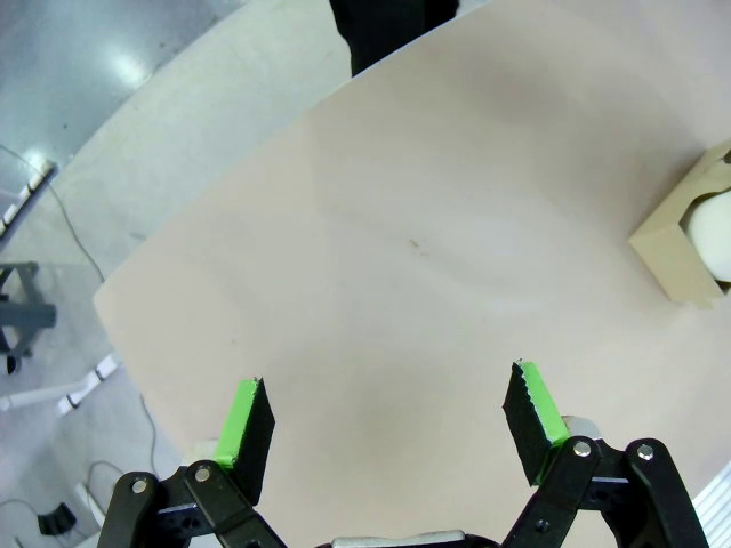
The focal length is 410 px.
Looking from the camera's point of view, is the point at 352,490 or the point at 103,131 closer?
the point at 352,490

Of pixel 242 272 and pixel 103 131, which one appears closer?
pixel 242 272

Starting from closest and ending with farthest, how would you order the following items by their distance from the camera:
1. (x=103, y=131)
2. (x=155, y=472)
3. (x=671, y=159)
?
(x=671, y=159) → (x=155, y=472) → (x=103, y=131)

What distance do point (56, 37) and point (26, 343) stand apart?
1757 mm

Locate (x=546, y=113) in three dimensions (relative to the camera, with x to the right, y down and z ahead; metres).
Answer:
(0.183, -0.168, 0.368)

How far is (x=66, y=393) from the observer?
1.38 meters

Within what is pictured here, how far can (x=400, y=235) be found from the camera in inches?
14.87

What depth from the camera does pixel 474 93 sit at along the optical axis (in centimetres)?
37.8

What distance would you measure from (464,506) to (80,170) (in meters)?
1.93

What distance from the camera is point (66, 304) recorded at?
148.5 cm

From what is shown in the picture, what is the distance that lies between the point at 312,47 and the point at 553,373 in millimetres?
1480

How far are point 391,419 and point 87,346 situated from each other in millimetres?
1628

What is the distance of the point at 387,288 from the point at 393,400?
0.10 metres

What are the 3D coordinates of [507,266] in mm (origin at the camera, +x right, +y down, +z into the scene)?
(130, -12, 363)

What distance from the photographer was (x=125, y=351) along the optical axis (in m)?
0.41

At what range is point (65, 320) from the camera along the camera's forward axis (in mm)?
1482

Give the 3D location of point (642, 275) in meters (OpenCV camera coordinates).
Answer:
(0.273, -0.004, 0.345)

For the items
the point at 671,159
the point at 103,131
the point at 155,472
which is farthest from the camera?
the point at 103,131

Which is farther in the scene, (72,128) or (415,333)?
(72,128)

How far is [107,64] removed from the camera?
153.7 cm

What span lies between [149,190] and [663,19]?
1652 mm

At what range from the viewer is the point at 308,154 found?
1.292 feet

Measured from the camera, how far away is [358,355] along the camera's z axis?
374 millimetres
